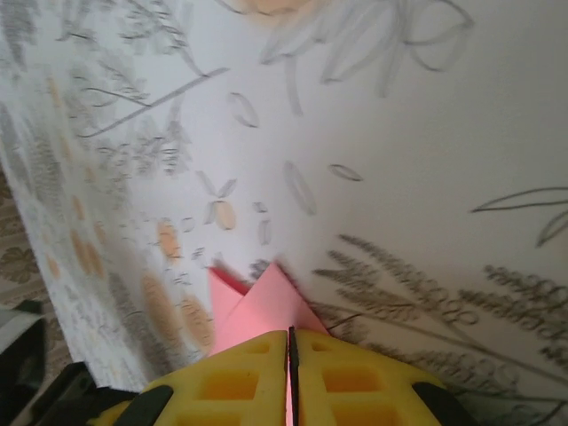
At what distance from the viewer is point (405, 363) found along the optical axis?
7.0 cm

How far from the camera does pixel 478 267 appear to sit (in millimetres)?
55

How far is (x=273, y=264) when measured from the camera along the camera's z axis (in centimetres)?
9.4

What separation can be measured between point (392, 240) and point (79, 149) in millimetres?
198

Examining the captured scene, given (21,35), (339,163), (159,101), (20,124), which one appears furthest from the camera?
(20,124)

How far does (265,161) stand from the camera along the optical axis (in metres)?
0.085

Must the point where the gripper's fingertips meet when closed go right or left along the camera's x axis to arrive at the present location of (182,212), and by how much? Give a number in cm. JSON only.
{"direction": "left", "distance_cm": 3.9}

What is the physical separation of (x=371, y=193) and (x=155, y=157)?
0.091 metres

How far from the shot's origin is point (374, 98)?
6.0 cm

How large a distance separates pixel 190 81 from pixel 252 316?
7.2 centimetres

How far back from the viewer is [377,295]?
0.236ft

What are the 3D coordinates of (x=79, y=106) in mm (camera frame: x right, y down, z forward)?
(-106, -55, 176)

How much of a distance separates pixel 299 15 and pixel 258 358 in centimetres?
6.9

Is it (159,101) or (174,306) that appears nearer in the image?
(159,101)

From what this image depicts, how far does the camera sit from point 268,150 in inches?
3.27

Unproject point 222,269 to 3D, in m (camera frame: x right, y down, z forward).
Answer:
(-0.022, 0.019, 0.116)

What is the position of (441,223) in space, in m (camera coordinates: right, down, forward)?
(0.026, 0.002, 0.058)

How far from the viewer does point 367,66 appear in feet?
0.193

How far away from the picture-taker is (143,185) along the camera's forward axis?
0.474 feet

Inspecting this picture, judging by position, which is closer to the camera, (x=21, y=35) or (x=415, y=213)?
(x=415, y=213)

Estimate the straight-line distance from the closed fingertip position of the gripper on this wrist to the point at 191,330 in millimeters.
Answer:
76

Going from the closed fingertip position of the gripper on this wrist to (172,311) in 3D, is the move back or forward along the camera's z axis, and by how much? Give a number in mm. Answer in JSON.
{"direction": "forward", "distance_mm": 70}

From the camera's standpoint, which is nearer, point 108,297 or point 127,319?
point 127,319

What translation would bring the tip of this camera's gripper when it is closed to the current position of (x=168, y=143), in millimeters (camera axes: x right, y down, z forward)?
(-42, -59, 25)

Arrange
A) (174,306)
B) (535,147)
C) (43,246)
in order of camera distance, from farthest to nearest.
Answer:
(43,246) → (174,306) → (535,147)

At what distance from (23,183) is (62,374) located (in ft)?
1.008
